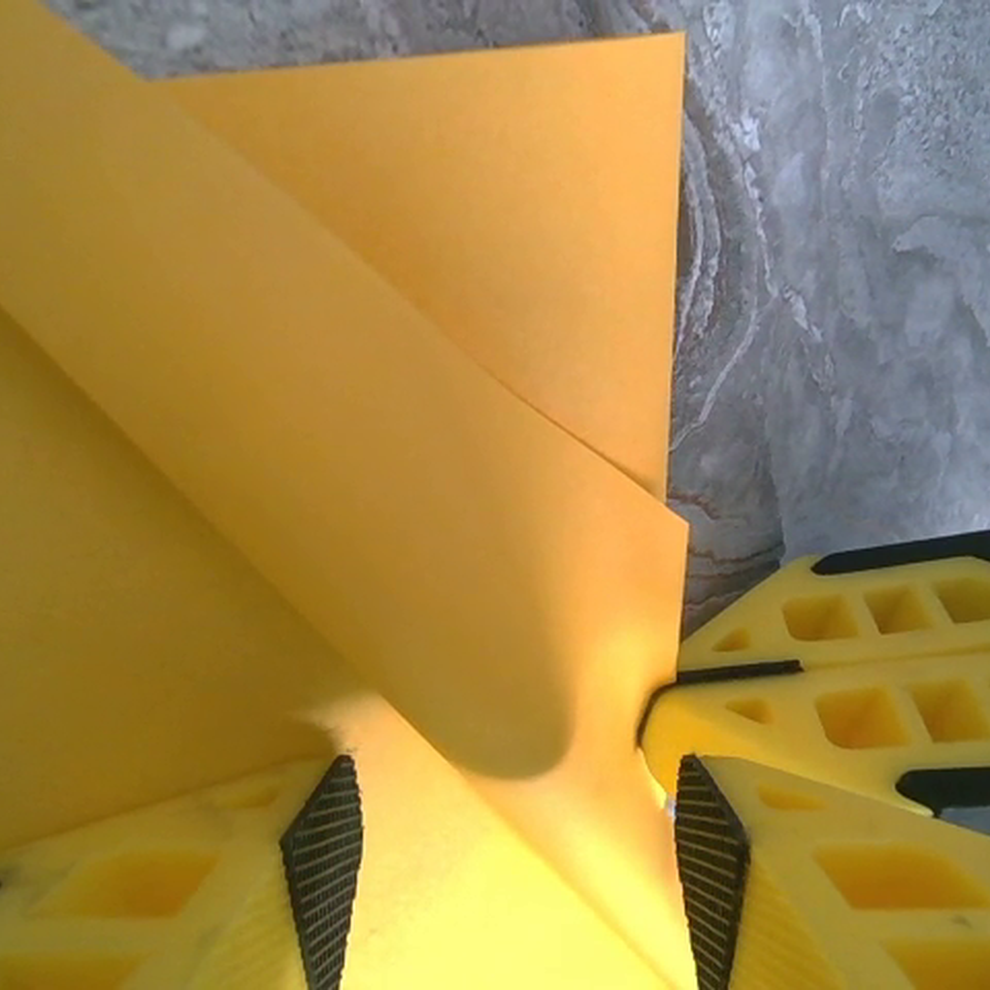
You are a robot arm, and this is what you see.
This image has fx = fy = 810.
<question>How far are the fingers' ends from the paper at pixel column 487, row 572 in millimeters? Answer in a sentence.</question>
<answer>That's about 27 millimetres.</answer>
